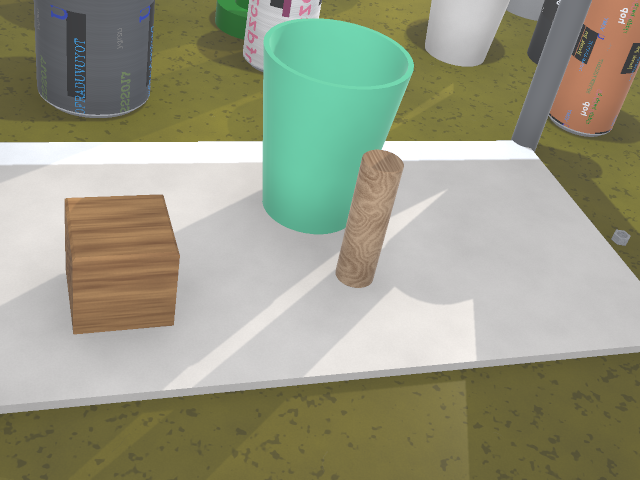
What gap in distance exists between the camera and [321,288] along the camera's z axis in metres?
0.453

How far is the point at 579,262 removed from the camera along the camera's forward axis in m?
0.511

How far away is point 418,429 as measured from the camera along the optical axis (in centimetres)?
39.4

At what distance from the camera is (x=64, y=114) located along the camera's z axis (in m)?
0.553

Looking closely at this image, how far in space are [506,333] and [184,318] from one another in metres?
0.168

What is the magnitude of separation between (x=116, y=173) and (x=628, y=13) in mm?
363

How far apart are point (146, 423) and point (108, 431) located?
0.016 metres

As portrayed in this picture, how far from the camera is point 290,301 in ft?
1.445

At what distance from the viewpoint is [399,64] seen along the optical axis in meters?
0.466

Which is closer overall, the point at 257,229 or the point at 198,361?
the point at 198,361

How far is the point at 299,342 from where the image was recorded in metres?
0.418

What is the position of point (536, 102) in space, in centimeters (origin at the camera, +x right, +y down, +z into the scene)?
(15.0, -9.5, 59.1)

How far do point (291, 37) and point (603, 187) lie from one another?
25.8 cm

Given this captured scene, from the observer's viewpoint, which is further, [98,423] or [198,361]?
[198,361]

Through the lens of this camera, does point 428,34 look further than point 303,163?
Yes

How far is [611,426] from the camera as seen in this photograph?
41.6cm

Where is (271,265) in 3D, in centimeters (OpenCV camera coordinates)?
(-2.6, 1.4, 46.1)
